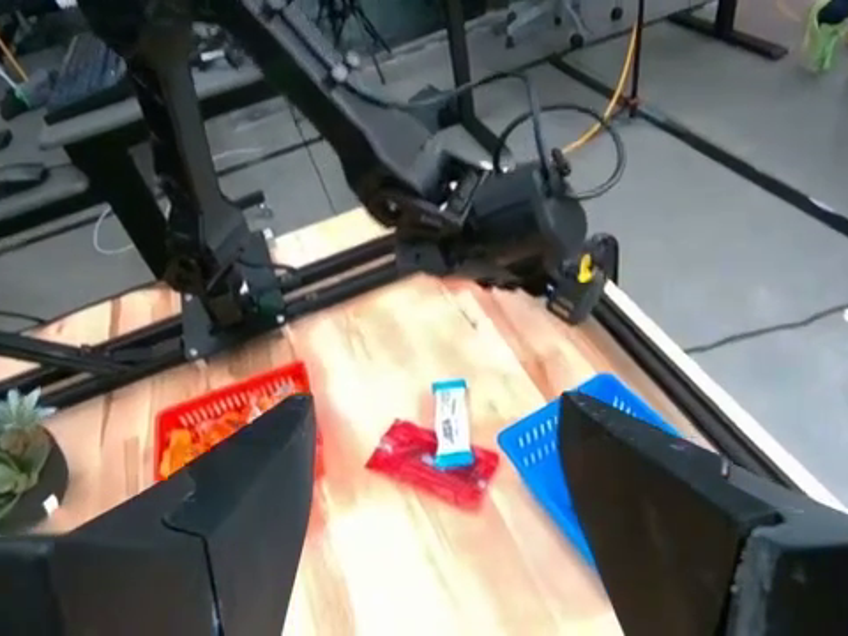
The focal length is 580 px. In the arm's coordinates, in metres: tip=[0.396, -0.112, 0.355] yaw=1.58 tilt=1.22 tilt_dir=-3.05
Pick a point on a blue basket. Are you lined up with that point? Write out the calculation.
Blue basket: pixel (527, 440)
Where the gripper would land, going straight down: below the picture
Gap right in the picture ≈ 0.035 m
Gap up in the picture ≈ 0.225 m
Picture right, in the arm's axes = (cos(yaw), sin(yaw)) = (cos(1.58), sin(1.58)) = (-0.009, 1.000)
Picture up, in the arm's axes = (-sin(yaw), cos(yaw)) = (-1.000, -0.009)
Move = gap right · picture right + gap up · picture up = 0.035 · (-0.009, 1.000) + 0.225 · (-1.000, -0.009) = (-0.225, 0.033) m
Goal = tip + move = (0.396, -0.112) + (-0.225, 0.033) = (0.171, -0.079) m
Length of the move = √((-0.225)² + 0.033²) = 0.227 m
Lined up (within 0.02 m)? 0.227 ≥ 0.02, so no
